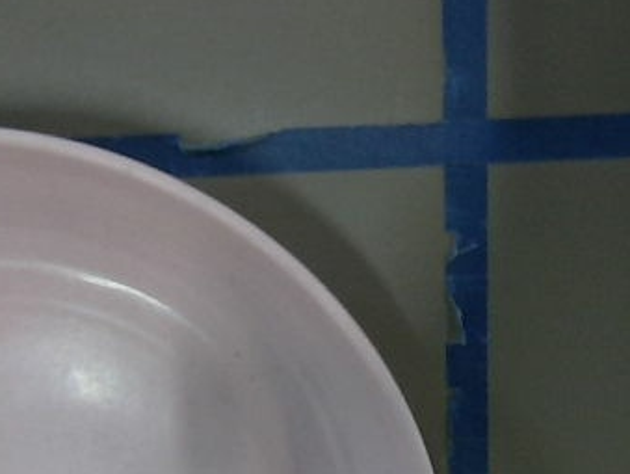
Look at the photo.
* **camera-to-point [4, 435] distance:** 19.4 centimetres
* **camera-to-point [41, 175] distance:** 17.5 centimetres
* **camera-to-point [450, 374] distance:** 19.2 centimetres
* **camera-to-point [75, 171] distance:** 17.3 centimetres
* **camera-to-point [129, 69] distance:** 18.5 centimetres
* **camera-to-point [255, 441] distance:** 19.3 centimetres
